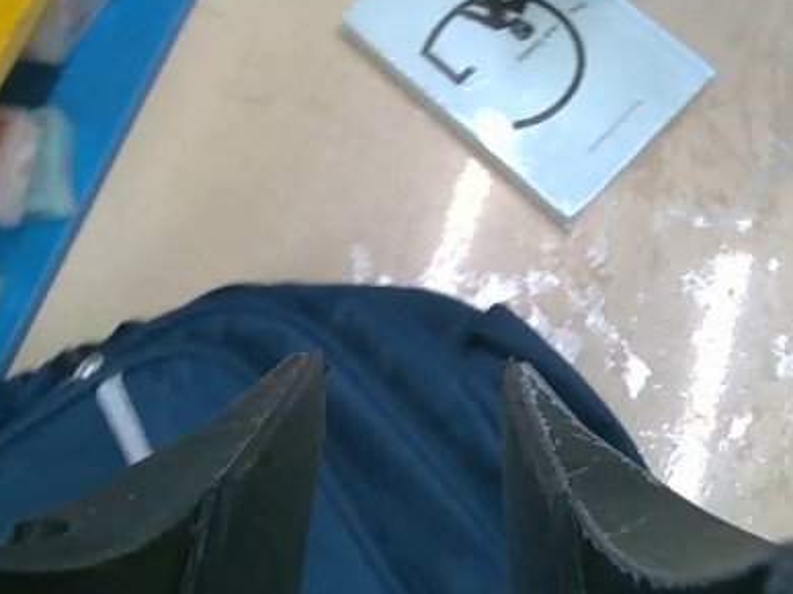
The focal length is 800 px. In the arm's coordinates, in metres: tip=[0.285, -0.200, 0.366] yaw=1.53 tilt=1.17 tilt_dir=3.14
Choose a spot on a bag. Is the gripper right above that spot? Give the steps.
Bag: at (298, 453)
Spot straight below the gripper: (473, 473)
Offset right in the picture ≈ -0.014 m
Offset up in the picture ≈ -0.017 m (measured parallel to the ground, though from here the point appears above the landing spot)
Picture right, in the arm's axes = (cos(yaw), sin(yaw)) = (cos(1.53), sin(1.53)) = (0.041, 0.999)
Picture up, in the arm's axes = (-sin(yaw), cos(yaw)) = (-0.999, 0.041)
Move = offset right · picture right + offset up · picture up = -0.014 · (0.041, 0.999) + (-0.017) · (-0.999, 0.041) = (0.016, -0.015) m
Goal = tip + move = (0.285, -0.200) + (0.016, -0.015) = (0.301, -0.215) m
Length of the move = √(0.016² + (-0.015)²) = 0.022 m
Lined up (within 0.02 m)? 0.022 ≥ 0.02, so no
